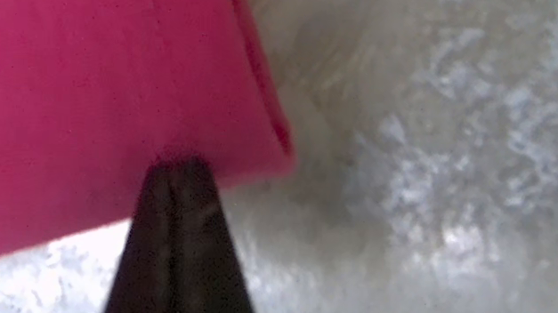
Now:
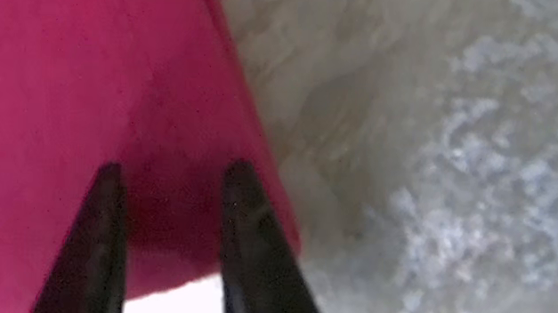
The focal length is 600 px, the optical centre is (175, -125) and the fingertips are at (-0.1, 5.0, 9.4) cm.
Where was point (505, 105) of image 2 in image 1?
[490, 33]
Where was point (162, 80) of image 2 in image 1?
[165, 10]
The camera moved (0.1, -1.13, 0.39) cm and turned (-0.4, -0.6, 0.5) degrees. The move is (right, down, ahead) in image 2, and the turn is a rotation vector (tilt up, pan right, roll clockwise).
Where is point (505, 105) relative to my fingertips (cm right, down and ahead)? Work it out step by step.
Match in image 1: (490, 33)
Lens distortion: small
With the camera's turn undone = (490, 33) rotated by (0.4, 0.6, -0.5) degrees = (499, 27)
Disparity in y = 27 − 105 = -78 px
Pixels from centre = 27 − (-125) = 152 px
Depth = (focal length × move down − pixels from centre × move ahead) / disparity = (600 × (-1.13) − 152 × 0.39) / (-78) = (-678 − 59.28) / (-78) = -737.28 / (-78) = 9.5 cm
Right of the camera ≈ 5.2 cm
Down from the camera ≈ 3.4 cm
Offset = (right, down, depth) − fingertips = (5.2, 3.4, 9.5) − (-0.1, 5.0, 9.4) = (5.3, -1.6, 0.1) cm
Would closing now pinch that exact spot? no
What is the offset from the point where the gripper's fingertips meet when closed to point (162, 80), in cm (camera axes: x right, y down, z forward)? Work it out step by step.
Match in image 1: (165, 10)
Lens distortion: small
With the camera's turn undone = (165, 10) rotated by (0.4, 0.6, -0.5) degrees = (172, 6)
Disparity in y = 6 − 80 = -74 px
Pixels from centre = 6 − (-125) = 131 px
Depth = (focal length × move down − pixels from centre × move ahead) / disparity = (600 × (-1.13) − 131 × 0.39) / (-74) = (-678 − 51.09) / (-74) = -729.09 / (-74) = 9.9 cm
Right of the camera ≈ -0.2 cm
Down from the camera ≈ 3.2 cm
Offset = (right, down, depth) − fingertips = (-0.2, 3.2, 9.9) − (-0.1, 5.0, 9.4) = (-0.1, -1.8, 0.5) cm
Would closing now pinch that exact spot? maybe
